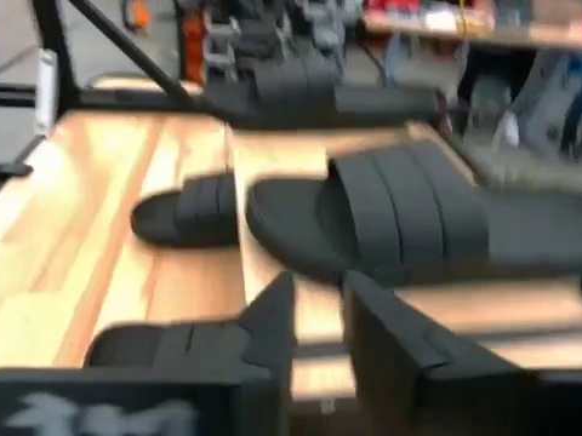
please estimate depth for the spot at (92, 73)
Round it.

82 centimetres from the camera.

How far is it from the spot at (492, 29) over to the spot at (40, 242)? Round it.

It comes to 241 centimetres.

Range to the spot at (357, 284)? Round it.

It's about 9 centimetres away.

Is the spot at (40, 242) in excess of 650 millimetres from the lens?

No

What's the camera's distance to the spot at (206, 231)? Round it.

The depth is 43 centimetres.

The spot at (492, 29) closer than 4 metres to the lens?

Yes

